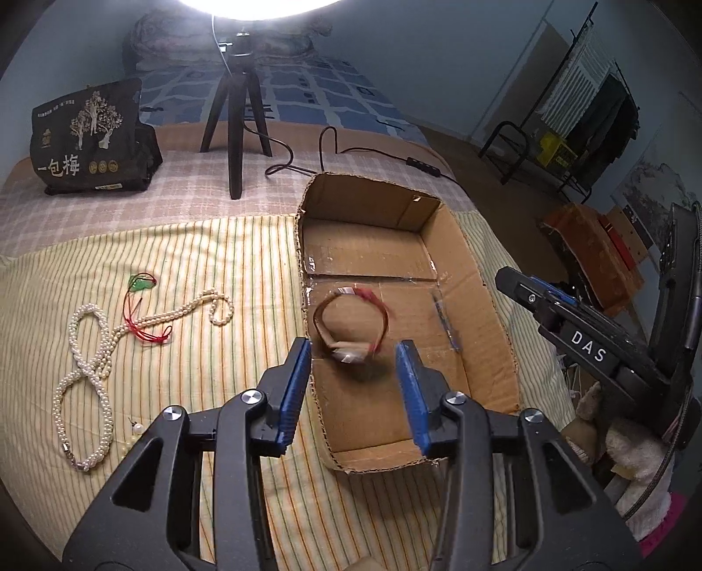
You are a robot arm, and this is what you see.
Let me know the depth of the open cardboard box seen at <492, 334>. Use inches. Leave out the unit.
Answer: 8.9
What's the distance to point <386, 170> from the camera position? Use inches. Leave out the unit.
Answer: 16.9
I'd like the distance from the camera to the tripod seen at <235, 118>. Use inches. Leave out the unit.
Answer: 9.8
Which of point <243, 182> and point <410, 171> is at the greater distance from the camera?
Answer: point <410, 171>
Guess how far the green pendant seen at <141, 285> is from the lens. Use inches. Leave out the unit.
Answer: 7.7
How far back from the lens is point <226, 154>? Use inches. Leave out the unit.
Answer: 13.3
Length of the straight line joining point <410, 171> and the tripod seen at <235, 118>? Use inches. Leave out the unit.
Answer: 12.4
